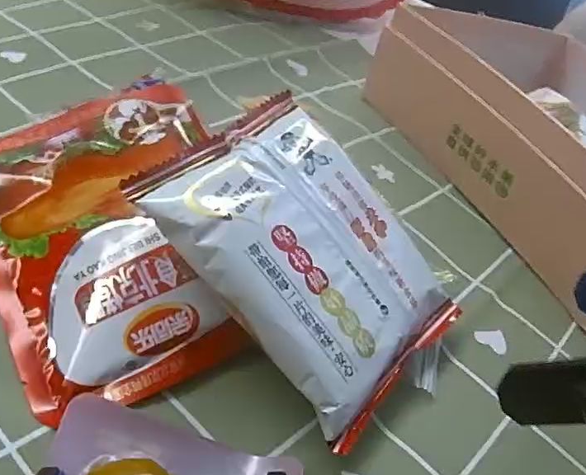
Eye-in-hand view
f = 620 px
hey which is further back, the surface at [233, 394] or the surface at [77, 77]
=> My answer is the surface at [77, 77].
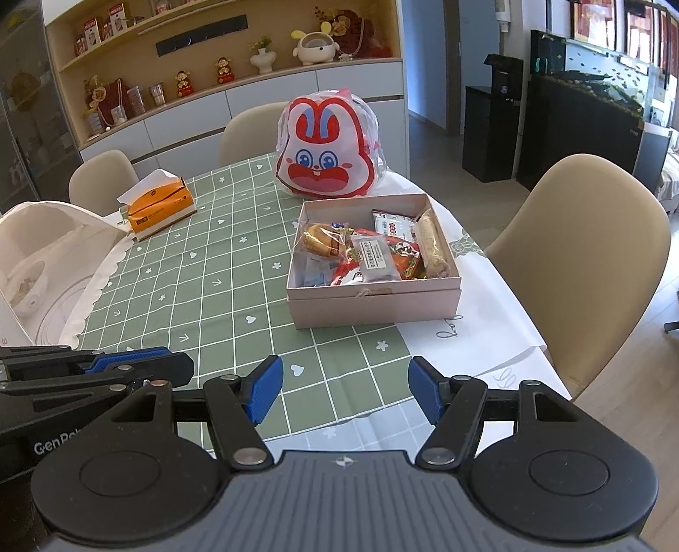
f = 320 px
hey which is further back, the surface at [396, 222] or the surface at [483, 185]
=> My answer is the surface at [483, 185].
